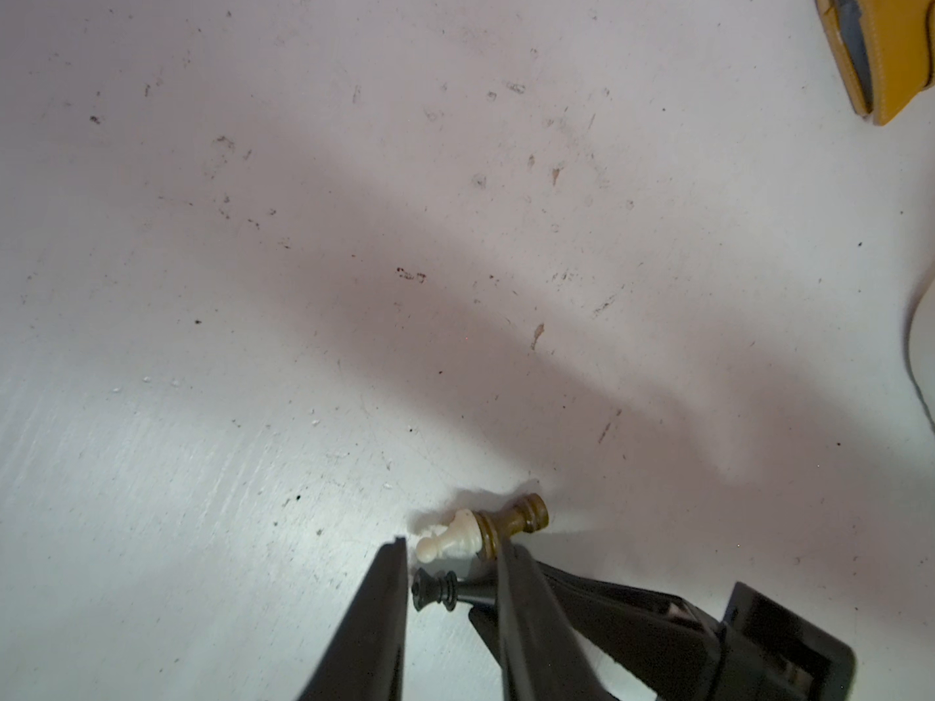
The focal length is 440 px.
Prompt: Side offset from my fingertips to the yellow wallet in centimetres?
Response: Right 22.9 cm

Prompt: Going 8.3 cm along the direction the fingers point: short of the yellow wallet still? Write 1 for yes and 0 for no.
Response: 1

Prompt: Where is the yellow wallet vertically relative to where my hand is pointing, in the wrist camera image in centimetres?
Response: Up 12.3 cm

